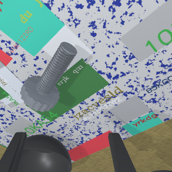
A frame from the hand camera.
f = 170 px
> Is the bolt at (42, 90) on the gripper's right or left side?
left
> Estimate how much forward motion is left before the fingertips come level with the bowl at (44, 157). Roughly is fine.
12 cm
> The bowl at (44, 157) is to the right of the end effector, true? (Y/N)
N
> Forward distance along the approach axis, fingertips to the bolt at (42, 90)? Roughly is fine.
8 cm
